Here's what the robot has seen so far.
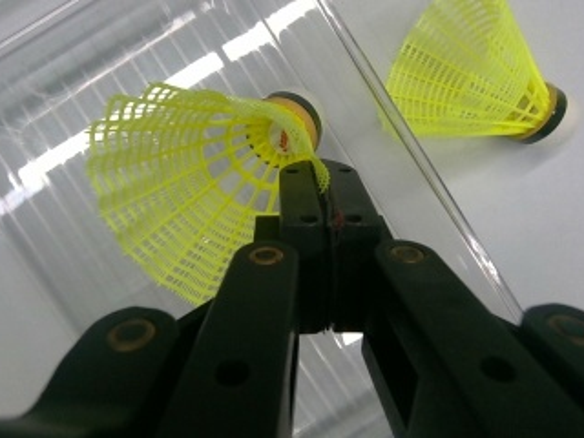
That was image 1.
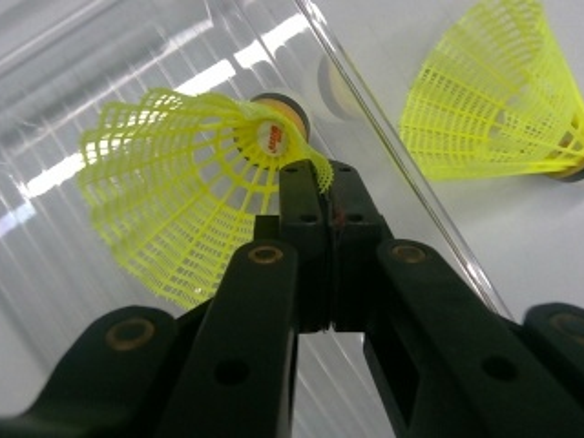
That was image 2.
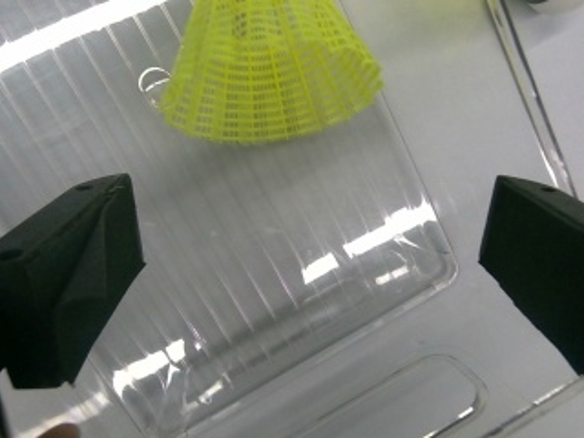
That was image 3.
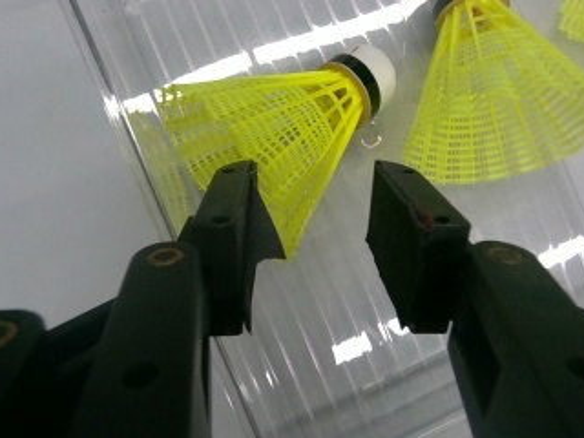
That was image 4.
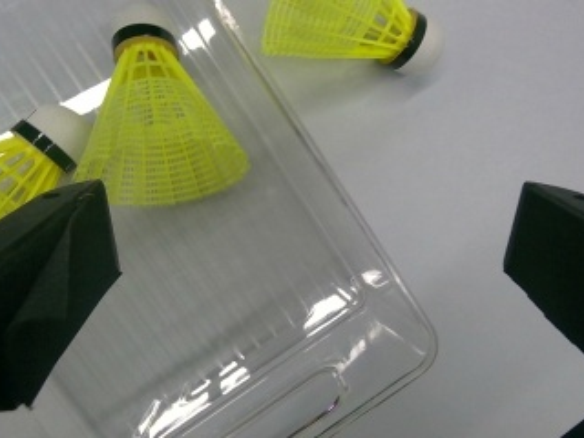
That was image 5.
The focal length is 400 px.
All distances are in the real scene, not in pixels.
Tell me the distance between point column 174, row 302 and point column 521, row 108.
20.4 centimeters

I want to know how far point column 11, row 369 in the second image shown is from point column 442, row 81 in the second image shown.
21.2 centimeters

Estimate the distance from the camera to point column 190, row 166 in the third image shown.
15.0 centimeters

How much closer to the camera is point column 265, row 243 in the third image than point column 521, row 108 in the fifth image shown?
4.8 centimeters

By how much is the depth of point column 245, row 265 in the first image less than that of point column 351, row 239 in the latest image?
12.5 centimeters

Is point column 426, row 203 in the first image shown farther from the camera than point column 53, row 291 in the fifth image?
Yes

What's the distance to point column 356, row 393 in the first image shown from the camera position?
18.7 centimeters

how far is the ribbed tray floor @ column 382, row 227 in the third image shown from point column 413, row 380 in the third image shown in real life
7.5 centimeters

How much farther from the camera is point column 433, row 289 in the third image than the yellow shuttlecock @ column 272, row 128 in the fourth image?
6.0 centimeters

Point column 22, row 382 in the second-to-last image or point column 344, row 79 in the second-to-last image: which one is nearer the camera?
Point column 22, row 382 in the second-to-last image

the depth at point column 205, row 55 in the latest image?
18.6 centimeters

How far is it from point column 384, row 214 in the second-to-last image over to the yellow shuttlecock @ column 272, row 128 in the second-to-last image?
4.1 centimeters

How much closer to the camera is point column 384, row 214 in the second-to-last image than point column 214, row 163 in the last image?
7.3 centimeters

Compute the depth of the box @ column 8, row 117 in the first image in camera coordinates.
17.5 centimeters

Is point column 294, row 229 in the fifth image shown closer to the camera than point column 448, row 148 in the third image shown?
No

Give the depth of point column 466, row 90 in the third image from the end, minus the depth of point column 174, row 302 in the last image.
-2.8 centimeters

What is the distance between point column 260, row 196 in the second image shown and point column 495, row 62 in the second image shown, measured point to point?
10.3 centimeters

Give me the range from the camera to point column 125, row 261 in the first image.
17.9 centimeters

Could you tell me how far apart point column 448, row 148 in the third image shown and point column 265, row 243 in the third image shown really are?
8.6 centimeters

